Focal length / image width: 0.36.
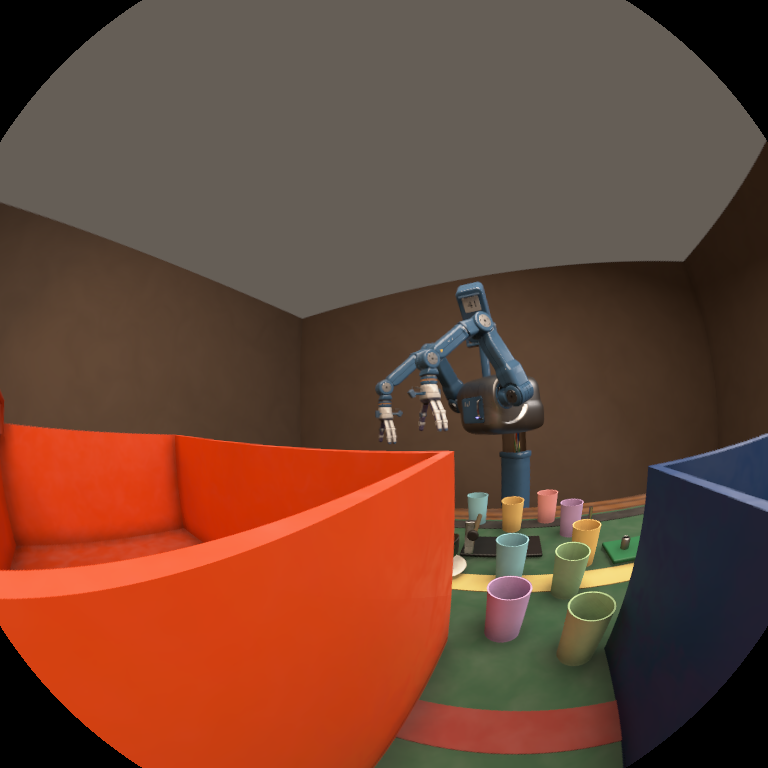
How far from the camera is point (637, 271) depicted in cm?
202.2

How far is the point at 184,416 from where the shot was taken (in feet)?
7.32

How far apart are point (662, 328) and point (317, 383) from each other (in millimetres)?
4502

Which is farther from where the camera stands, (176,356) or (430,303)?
(430,303)

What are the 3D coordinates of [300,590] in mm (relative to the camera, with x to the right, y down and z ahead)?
(-27, 67, 68)

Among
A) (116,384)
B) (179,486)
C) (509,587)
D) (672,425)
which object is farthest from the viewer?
(672,425)

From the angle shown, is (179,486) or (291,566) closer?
(291,566)

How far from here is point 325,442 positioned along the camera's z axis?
3.59 metres

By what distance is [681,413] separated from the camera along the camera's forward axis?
1.68m

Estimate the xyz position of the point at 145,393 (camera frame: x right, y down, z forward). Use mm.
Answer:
(-2210, 88, 1857)

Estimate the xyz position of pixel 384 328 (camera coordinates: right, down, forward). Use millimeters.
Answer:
(6, -698, 3392)

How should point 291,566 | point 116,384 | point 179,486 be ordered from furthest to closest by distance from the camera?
point 116,384 > point 179,486 > point 291,566

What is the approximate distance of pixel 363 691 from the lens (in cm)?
7.9

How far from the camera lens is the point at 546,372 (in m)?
2.50

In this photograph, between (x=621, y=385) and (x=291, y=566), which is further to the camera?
(x=621, y=385)

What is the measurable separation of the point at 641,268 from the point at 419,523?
3.81 meters

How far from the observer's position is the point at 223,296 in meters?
2.75

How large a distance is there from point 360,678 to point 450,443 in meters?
2.93

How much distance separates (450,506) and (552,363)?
281.0cm

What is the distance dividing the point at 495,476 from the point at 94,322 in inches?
164.11

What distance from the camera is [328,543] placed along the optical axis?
0.09 metres

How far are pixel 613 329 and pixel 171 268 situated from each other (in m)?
4.74

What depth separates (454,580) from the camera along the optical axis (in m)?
0.40
